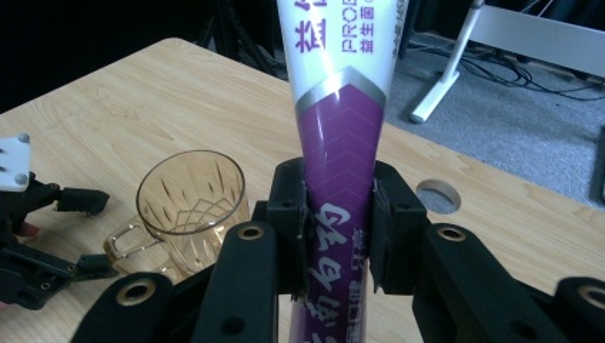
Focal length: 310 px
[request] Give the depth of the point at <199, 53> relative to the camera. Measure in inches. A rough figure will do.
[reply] 22
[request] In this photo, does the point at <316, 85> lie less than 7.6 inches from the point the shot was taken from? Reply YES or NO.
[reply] YES
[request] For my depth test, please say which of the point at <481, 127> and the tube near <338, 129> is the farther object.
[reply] point at <481, 127>
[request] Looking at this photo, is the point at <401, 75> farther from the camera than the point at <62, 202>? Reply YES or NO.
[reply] YES
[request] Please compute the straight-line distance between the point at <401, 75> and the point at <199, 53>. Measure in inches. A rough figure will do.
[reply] 52
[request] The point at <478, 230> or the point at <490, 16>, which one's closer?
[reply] point at <478, 230>
